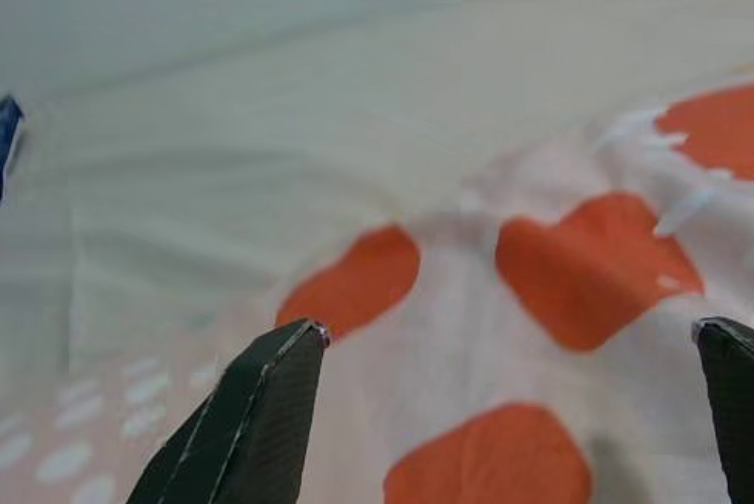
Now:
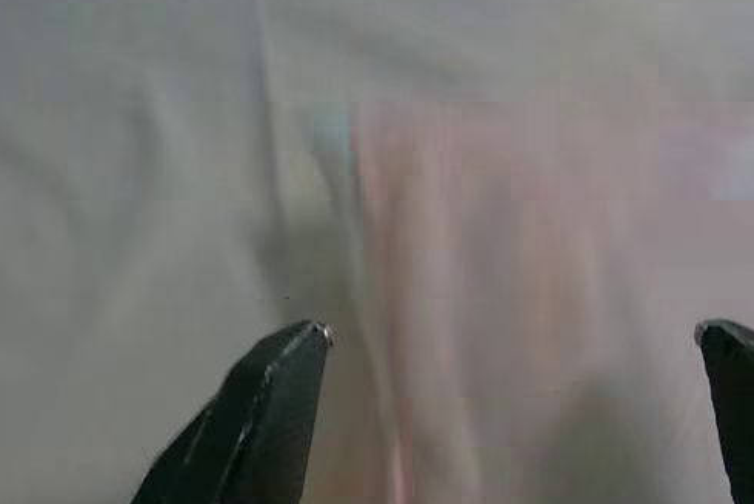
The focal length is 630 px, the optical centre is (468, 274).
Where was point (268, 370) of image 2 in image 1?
on the gripper
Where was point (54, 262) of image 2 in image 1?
out of view
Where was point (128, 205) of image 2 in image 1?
out of view
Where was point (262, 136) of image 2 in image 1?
[45, 368]
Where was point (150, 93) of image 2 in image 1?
out of view
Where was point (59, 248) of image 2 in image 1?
out of view
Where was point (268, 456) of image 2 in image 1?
on the gripper
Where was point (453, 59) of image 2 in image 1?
[211, 261]
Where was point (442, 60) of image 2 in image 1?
[203, 264]
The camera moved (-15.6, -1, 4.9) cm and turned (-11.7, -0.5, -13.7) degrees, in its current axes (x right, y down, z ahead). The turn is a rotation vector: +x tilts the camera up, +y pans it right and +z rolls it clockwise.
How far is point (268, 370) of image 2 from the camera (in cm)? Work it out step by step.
In image 1: it moves with the camera, so can't triangulate
Depth by eye: about 8.3 cm
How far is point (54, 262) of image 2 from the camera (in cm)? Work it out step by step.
In image 1: out of view, so can't triangulate
Depth by eye: about 32.4 cm
